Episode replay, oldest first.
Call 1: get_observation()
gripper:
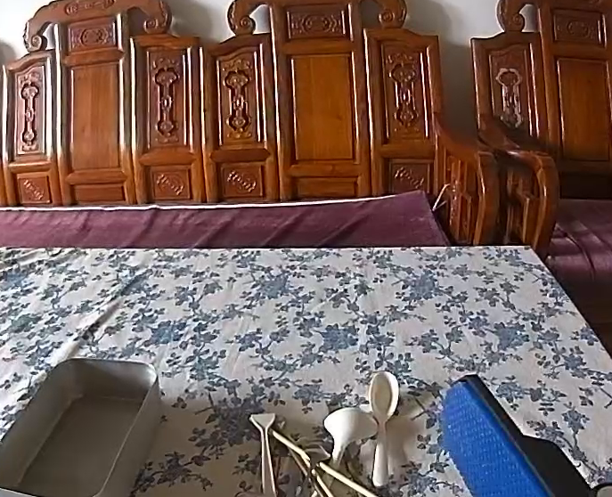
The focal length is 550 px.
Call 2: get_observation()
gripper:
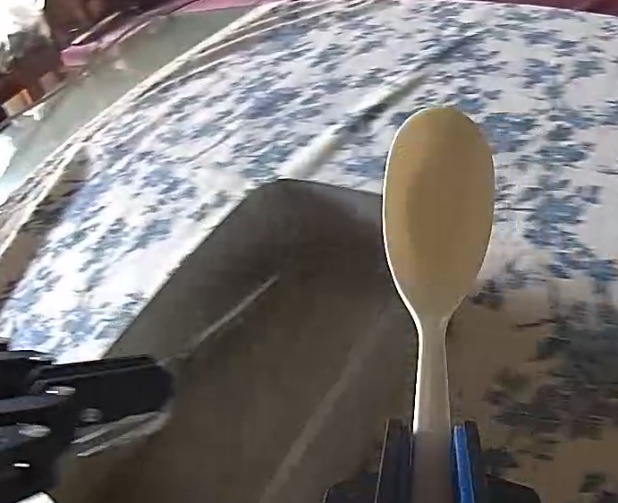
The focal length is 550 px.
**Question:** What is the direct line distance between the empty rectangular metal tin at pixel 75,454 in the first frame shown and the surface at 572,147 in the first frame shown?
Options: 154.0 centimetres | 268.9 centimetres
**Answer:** 154.0 centimetres

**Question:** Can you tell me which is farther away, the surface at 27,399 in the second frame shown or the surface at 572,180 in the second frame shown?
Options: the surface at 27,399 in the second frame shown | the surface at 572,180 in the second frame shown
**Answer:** the surface at 572,180 in the second frame shown

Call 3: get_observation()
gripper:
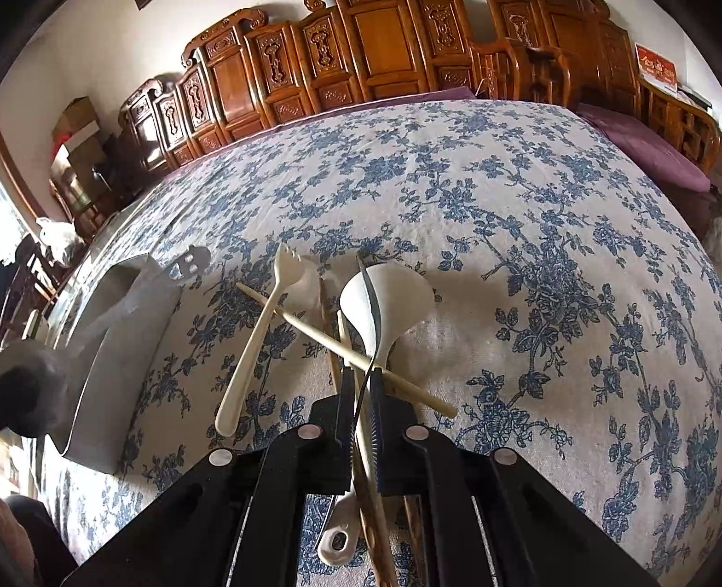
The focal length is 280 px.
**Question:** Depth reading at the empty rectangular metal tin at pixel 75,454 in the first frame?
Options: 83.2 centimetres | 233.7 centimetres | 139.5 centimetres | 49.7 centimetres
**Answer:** 49.7 centimetres

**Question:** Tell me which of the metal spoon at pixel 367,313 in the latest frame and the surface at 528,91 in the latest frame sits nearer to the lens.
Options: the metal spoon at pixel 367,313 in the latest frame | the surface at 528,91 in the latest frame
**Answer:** the metal spoon at pixel 367,313 in the latest frame

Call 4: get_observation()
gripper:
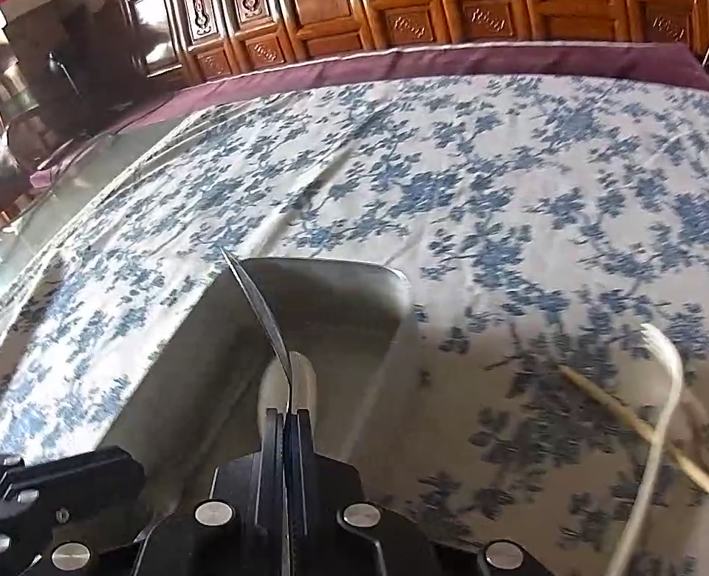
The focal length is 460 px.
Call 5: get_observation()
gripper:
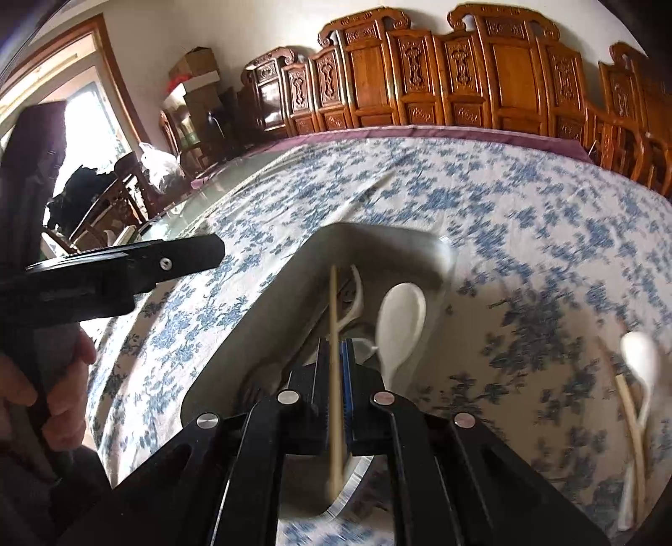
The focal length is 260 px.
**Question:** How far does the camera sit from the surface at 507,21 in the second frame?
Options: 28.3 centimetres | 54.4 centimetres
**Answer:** 54.4 centimetres

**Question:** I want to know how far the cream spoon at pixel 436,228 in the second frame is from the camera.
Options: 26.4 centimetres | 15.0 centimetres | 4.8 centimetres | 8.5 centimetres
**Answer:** 15.0 centimetres

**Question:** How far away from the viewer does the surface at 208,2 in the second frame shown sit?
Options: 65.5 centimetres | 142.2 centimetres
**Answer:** 142.2 centimetres

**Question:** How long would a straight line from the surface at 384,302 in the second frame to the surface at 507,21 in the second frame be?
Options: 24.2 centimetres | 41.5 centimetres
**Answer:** 41.5 centimetres

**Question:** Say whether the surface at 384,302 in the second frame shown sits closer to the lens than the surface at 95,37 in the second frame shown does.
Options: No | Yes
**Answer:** Yes

